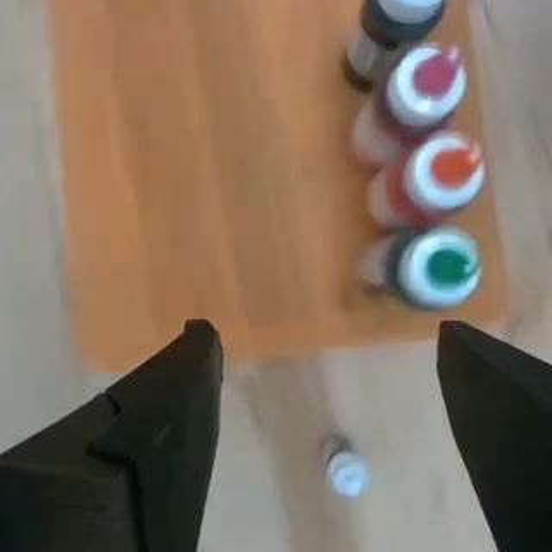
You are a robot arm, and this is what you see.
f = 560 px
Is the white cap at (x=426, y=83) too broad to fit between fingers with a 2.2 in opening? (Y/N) N
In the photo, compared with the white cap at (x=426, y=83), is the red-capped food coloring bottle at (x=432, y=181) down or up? down
